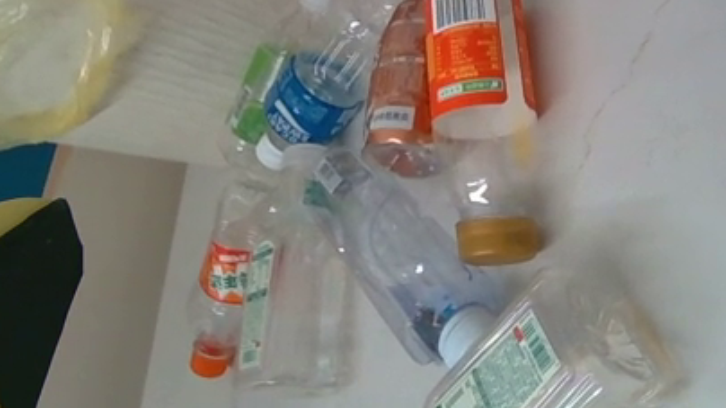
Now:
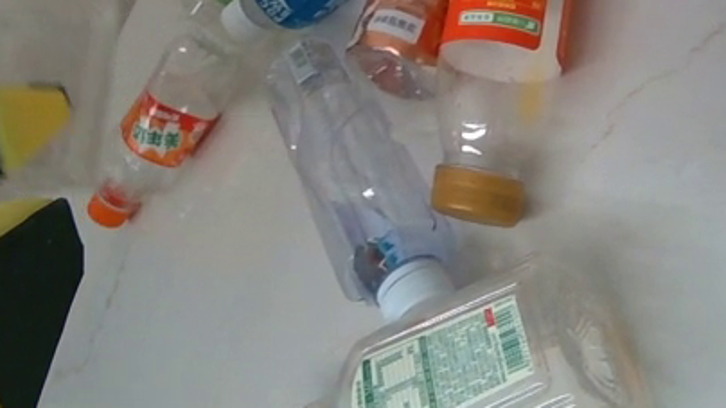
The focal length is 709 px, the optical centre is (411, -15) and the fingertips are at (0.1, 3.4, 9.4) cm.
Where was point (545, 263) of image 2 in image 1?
[552, 275]
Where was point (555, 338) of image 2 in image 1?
[570, 333]
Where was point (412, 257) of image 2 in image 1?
[458, 308]
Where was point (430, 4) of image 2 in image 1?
[415, 92]
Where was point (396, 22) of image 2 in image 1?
[391, 116]
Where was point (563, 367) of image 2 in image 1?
[584, 355]
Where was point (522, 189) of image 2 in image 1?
[532, 223]
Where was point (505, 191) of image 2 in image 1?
[516, 228]
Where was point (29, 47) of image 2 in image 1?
[104, 235]
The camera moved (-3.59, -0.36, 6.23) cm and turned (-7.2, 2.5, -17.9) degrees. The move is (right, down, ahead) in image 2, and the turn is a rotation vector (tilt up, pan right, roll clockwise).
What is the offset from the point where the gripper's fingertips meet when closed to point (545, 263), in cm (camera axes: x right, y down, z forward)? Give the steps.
Match in image 1: (552, 275)
Lens distortion: small
Without the rotation = (552, 275) rotated by (7.2, -2.5, 17.9) degrees = (437, 198)
Shift in x = 437 - 545 = -108 px
Pixels from centre = 437 - 411 = 26 px
Depth = (focal length * move right - pixels from centre * move ahead) / shift = (709 * (-3.59) - 26 * 6.23) / (-108) = (-2545.31 - 161.98) / (-108) = -2707.29 / (-108) = 25.1 cm
Right of the camera = (x - centre x) * depth / focal length = (545 - 411) * 25.1 / 709 = 4.7 cm
Down from the camera = (y - centre y) * depth / focal length = (263 - (-15)) * 25.1 / 709 = 9.8 cm
Offset = (right, down, depth) - fingertips = (4.7, 9.8, 25.1) - (0.1, 3.4, 9.4) = (4.6, 6.4, 15.7) cm
Between the fingers? no
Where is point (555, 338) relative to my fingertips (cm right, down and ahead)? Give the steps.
Match in image 1: (570, 333)
Lens distortion: small
Without the rotation = (570, 333) rotated by (7.2, -2.5, 17.9) degrees = (436, 253)
Shift in x = 436 - 555 = -119 px
Pixels from centre = 436 - 411 = 25 px
Depth = (focal length * move right - pixels from centre * move ahead) / shift = (709 * (-3.59) - 25 * 6.23) / (-119) = (-2545.31 - 155.75) / (-119) = -2701.06 / (-119) = 22.7 cm
Right of the camera = (x - centre x) * depth / focal length = (555 - 411) * 22.7 / 709 = 4.6 cm
Down from the camera = (y - centre y) * depth / focal length = (338 - (-15)) * 22.7 / 709 = 11.3 cm
Offset = (right, down, depth) - fingertips = (4.6, 11.3, 22.7) - (0.1, 3.4, 9.4) = (4.5, 7.9, 13.3) cm
Between the fingers? no
